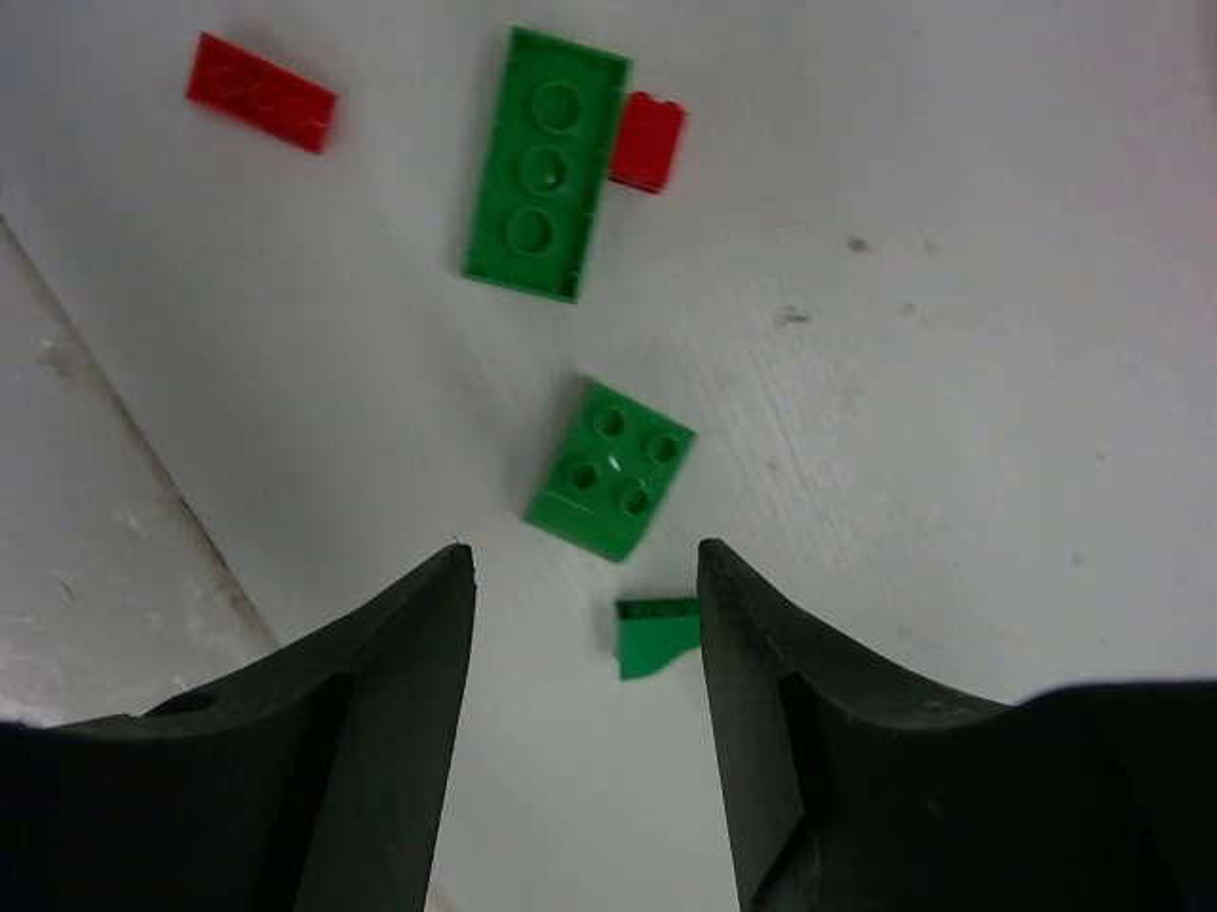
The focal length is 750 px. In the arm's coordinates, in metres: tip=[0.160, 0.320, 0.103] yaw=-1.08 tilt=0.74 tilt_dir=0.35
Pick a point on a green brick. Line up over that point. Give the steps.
Green brick: at (560, 94)
Where the gripper would land: (567, 503)
Offset right in the image: about 0.000 m
Offset up in the image: about 0.106 m
Image right, in the arm's axes = (cos(yaw), sin(yaw)) = (cos(-1.08), sin(-1.08)) = (0.471, -0.882)
Image up, in the arm's axes = (-sin(yaw), cos(yaw)) = (0.882, 0.471)
Move = offset right * image right + offset up * image up = 0.000 * (0.471, -0.882) + 0.106 * (0.882, 0.471) = (0.093, 0.050) m
New position = tip + move = (0.160, 0.320) + (0.093, 0.050) = (0.253, 0.370) m
Length of the move = sqrt(0.093^2 + 0.050^2) = 0.106 m
Lined up before the move (within 0.02 m)? 0.106 >= 0.02, so no
